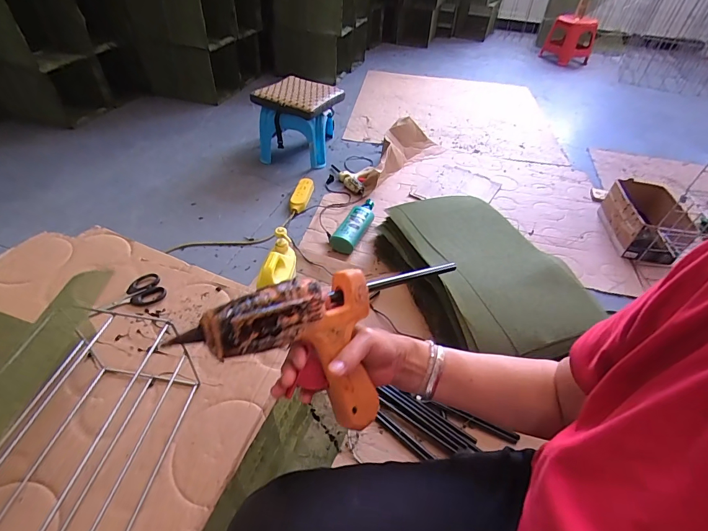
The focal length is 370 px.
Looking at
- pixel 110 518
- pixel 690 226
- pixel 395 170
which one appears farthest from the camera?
pixel 395 170

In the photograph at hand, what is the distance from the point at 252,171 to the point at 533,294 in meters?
1.170

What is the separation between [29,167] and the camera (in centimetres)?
143.4

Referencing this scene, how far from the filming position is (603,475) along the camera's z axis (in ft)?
0.761

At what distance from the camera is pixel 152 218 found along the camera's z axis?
4.195 feet

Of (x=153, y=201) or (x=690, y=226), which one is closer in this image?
(x=690, y=226)

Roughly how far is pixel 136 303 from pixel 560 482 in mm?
596

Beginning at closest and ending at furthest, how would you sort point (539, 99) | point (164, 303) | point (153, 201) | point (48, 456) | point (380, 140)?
1. point (48, 456)
2. point (164, 303)
3. point (153, 201)
4. point (380, 140)
5. point (539, 99)

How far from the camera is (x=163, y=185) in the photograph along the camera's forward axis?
1.399 meters

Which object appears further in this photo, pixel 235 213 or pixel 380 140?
pixel 380 140

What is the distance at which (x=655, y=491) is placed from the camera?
0.203 meters

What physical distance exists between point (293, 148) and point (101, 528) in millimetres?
1587

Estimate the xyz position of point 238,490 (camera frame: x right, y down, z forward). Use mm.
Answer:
(-180, 353, 582)

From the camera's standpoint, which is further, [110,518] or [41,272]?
[41,272]

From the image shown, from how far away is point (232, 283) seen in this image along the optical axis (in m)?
0.631

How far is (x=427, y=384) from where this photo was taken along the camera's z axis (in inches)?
16.22

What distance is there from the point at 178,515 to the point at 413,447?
510mm

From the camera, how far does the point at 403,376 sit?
1.335 feet

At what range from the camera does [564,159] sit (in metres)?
1.744

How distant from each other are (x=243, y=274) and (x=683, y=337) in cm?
106.0

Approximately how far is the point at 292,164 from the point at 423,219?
74.6cm

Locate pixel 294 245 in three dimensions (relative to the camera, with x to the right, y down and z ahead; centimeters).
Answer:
(-19.4, -6.3, 120.0)

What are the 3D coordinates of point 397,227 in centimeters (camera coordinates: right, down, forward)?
(12.9, -11.1, 109.6)
